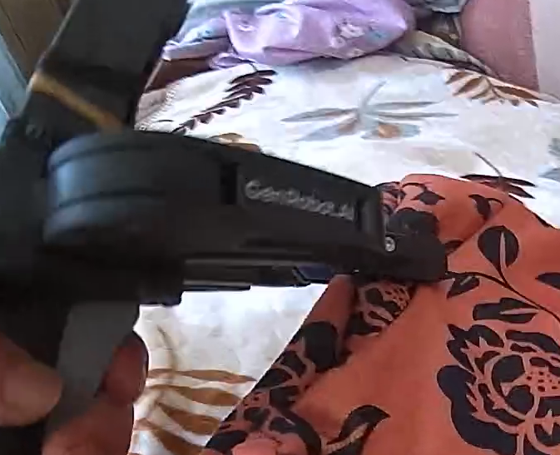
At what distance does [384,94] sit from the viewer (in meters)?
0.567

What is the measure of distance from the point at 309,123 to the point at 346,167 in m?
0.128

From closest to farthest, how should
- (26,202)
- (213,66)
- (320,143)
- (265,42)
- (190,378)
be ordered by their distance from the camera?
(26,202)
(190,378)
(320,143)
(265,42)
(213,66)

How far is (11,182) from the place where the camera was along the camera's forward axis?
0.312 feet

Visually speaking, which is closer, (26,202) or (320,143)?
(26,202)

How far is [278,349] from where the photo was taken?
28.6 centimetres

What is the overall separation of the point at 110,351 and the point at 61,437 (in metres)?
0.025

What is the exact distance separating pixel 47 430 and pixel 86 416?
11 millimetres

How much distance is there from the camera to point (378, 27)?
1.888 feet

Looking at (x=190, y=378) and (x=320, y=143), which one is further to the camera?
(x=320, y=143)

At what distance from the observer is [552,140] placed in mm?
434

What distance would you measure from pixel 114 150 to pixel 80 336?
0.153 feet

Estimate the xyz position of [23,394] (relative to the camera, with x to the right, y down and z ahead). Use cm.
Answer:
(-5.6, 3.4, 9.7)

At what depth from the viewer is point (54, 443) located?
0.108 meters

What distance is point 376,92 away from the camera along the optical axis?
1.876 ft

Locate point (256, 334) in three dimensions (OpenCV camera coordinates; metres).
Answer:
(-0.014, 0.064, 0.301)

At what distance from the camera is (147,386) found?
26.9 cm

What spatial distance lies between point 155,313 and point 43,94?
24.4 centimetres

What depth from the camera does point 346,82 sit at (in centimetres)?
60.1

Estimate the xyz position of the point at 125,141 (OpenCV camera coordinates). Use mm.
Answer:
(-29, -18, 96)

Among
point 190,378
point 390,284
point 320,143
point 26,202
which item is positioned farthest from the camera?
point 320,143

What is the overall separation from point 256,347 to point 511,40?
50.5 cm

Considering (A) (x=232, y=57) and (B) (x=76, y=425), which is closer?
(B) (x=76, y=425)
